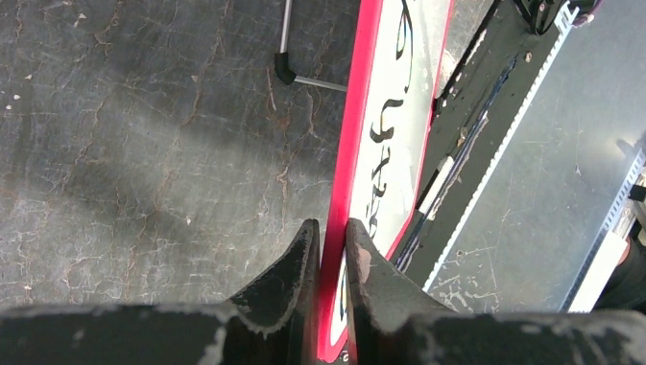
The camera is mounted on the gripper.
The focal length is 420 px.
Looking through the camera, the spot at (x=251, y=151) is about 33.3cm away.
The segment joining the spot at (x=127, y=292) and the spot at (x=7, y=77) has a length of 16.1cm.
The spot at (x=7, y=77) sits 24.3cm from the camera.
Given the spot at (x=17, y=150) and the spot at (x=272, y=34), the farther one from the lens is the spot at (x=272, y=34).
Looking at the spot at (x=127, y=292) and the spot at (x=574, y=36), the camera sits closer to the spot at (x=127, y=292).
